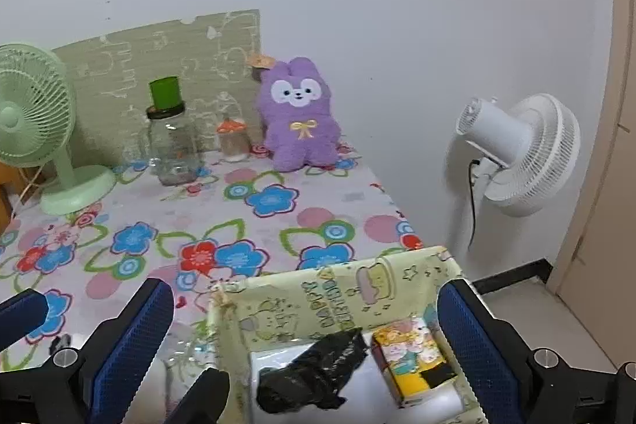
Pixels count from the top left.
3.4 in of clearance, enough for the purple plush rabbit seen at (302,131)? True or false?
false
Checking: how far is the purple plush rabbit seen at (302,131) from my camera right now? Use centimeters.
61.4 cm
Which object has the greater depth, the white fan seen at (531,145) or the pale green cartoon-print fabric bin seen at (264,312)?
the white fan
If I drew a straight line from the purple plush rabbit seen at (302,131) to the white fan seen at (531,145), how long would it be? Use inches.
18.7 in
